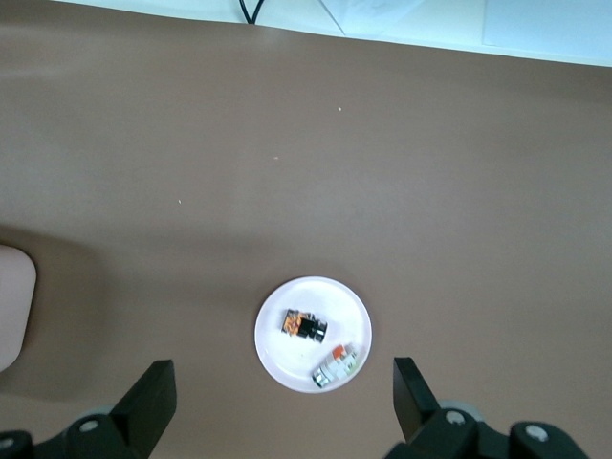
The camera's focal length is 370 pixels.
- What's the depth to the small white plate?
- 59.5 cm
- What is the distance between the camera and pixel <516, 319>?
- 61.2 cm
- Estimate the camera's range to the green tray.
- Not in frame
